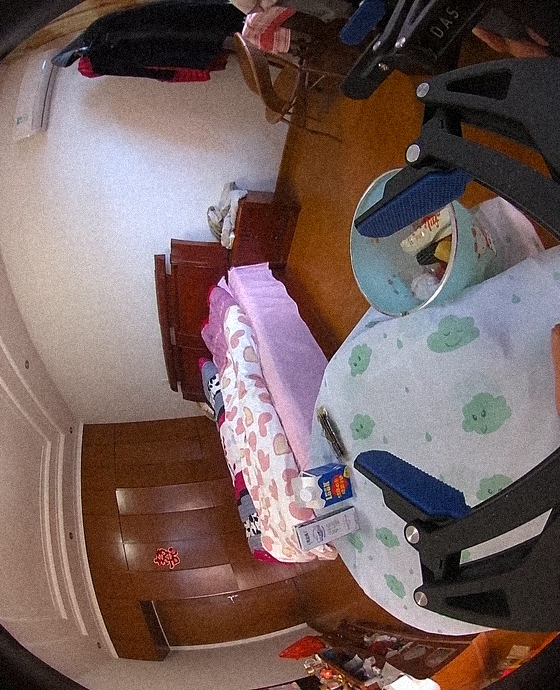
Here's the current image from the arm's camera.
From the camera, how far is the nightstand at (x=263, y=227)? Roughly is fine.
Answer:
184 cm, roughly.
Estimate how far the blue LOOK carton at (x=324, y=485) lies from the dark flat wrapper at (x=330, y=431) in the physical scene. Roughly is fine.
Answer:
About 11 cm, straight-line.
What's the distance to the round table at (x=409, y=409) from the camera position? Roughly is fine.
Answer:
Its depth is about 33 cm.
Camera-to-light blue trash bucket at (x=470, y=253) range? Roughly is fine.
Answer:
I'd estimate 27 cm.
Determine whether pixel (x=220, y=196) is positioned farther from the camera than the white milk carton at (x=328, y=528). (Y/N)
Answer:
Y
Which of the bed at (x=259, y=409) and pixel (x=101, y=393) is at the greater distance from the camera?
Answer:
Pixel (x=101, y=393) is the farther one.
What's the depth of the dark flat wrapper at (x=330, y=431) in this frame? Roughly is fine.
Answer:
Roughly 50 cm.
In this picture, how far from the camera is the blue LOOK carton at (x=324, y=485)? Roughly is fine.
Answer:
Around 46 cm.
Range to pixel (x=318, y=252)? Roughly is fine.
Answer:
167 cm from the camera.
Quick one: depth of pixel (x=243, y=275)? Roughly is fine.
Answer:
Pixel (x=243, y=275) sits about 192 cm away.
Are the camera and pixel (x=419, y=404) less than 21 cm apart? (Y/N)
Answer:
N
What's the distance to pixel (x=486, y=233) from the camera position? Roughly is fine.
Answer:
That's 30 cm.
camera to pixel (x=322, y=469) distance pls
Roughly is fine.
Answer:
It's about 51 cm away.
